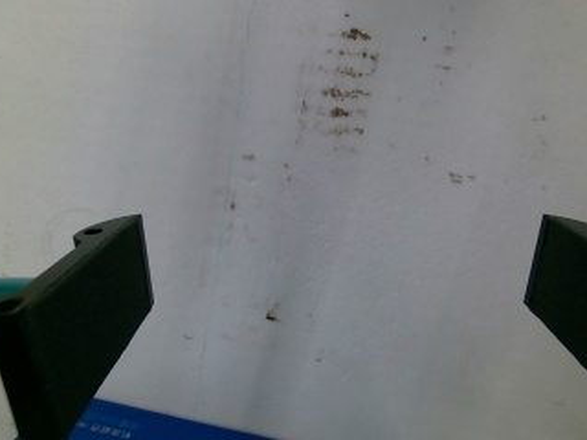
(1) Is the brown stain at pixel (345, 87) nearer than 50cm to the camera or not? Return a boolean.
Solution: true
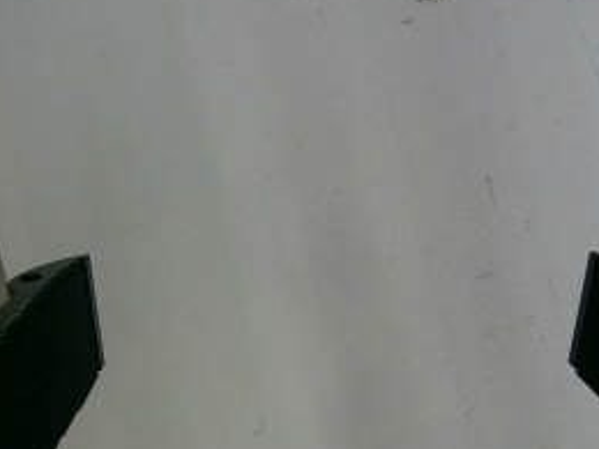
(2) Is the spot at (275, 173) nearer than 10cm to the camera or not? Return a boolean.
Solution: false
